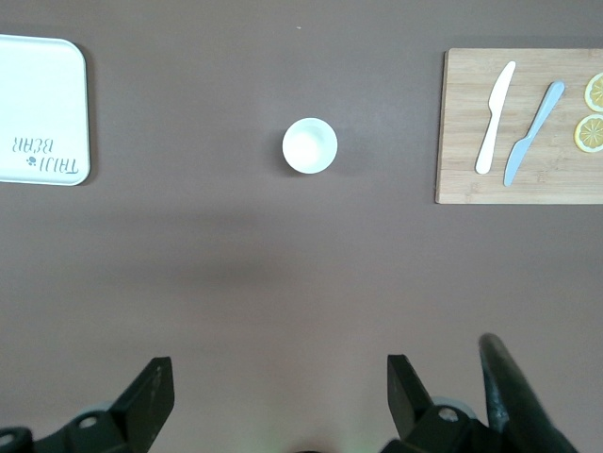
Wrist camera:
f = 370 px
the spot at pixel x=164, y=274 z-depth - 24.5 inches
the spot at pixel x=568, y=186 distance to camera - 23.4 inches
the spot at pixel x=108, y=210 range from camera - 23.7 inches
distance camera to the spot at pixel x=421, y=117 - 22.9 inches
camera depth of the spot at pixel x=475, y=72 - 22.0 inches
